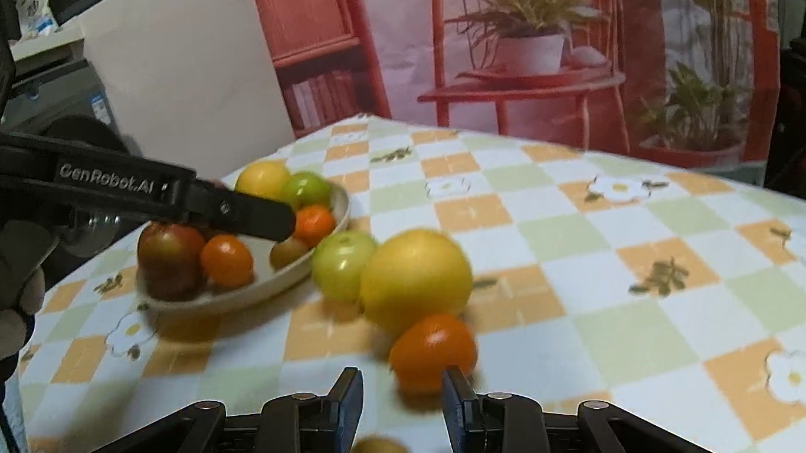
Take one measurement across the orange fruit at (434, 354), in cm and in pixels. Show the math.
True span ≈ 4.1 cm
Edge pixels: (396, 379), (471, 331)
Span in the image = √((471 - 396)² + (379 - 331)²) = 89 px
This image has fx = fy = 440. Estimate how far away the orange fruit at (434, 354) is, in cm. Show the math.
Depth = focal length · true span / span in the image = 440 · 4.1 / 89 = 20.3 cm
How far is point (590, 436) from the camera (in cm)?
7.7
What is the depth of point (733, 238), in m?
0.256
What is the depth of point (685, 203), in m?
0.304
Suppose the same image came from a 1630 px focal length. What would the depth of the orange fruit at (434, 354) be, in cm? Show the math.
Depth = focal length · true span / span in the image = 1630 · 4.1 / 89 = 75.1 cm
